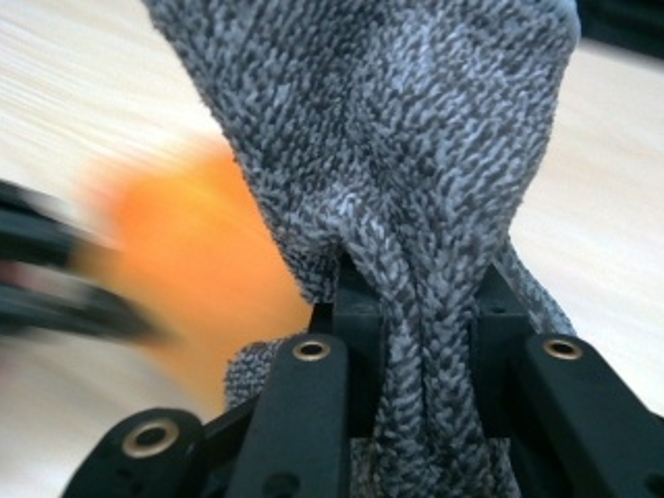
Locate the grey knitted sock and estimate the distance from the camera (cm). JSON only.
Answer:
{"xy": [399, 175], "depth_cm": 7.6}

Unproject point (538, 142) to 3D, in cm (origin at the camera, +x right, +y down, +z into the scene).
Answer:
(3.5, -1.8, 7.2)

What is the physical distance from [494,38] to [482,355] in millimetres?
53

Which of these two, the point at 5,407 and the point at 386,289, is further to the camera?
the point at 5,407

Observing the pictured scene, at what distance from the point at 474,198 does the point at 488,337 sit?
0.076 ft

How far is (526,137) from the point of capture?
71 millimetres

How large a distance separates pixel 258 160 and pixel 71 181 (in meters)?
0.29

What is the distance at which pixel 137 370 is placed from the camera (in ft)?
0.80

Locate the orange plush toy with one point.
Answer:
(189, 250)

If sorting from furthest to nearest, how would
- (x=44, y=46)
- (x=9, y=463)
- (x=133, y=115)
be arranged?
(x=44, y=46) > (x=133, y=115) > (x=9, y=463)

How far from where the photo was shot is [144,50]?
400mm

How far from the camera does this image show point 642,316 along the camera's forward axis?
0.833 ft

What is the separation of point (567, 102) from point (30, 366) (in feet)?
1.36

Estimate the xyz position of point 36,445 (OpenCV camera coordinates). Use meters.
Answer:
(-0.139, 0.093, 0.225)

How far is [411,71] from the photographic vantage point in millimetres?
73

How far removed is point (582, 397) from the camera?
55 mm

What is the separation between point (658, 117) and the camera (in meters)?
0.35

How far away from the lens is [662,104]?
1.184 feet

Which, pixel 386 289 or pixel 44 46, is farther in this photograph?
pixel 44 46
